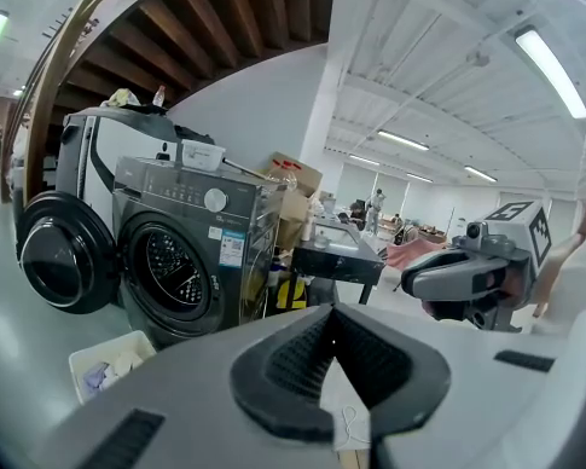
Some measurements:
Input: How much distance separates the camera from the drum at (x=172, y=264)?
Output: It's roughly 94.8 centimetres from the lens.
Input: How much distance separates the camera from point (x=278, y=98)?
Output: It's roughly 165.4 centimetres from the lens.
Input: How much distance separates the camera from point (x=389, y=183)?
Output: It's roughly 439.3 centimetres from the lens.
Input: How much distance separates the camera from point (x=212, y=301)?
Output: It's roughly 61.8 centimetres from the lens.
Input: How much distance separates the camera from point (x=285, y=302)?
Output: It's roughly 124.3 centimetres from the lens.
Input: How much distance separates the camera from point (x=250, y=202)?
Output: It's roughly 51.3 centimetres from the lens.
